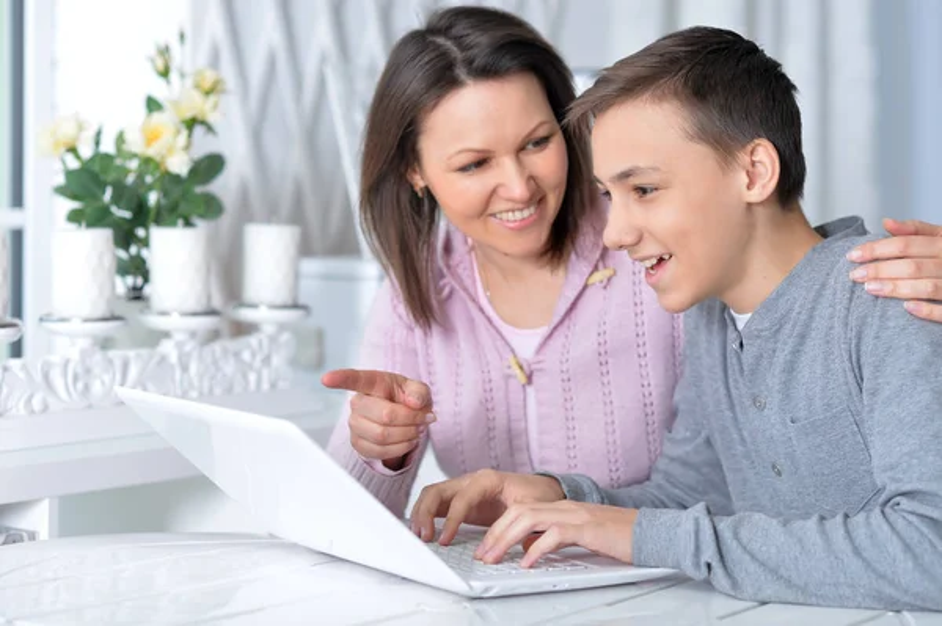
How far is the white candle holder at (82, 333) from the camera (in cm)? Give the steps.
Endpoints: (40, 323), (125, 323)
True size ≈ 10.0 cm
Apparent size = 125 - 40 = 85 px
Focal length ≈ 2100 px
Depth = focal length · true size / apparent size = 2100 · 10.0 / 85 = 247.1 cm
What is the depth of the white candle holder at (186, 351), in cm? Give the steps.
Endpoints: (179, 312), (179, 395)
True size ≈ 10.2 cm
Apparent size = 395 - 312 = 83 px
Depth = focal length · true size / apparent size = 2100 · 10.2 / 83 = 258.1 cm
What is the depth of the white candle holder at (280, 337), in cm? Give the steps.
Endpoints: (228, 316), (308, 316)
True size ≈ 10.3 cm
Apparent size = 308 - 228 = 80 px
Depth = focal length · true size / apparent size = 2100 · 10.3 / 80 = 270.4 cm
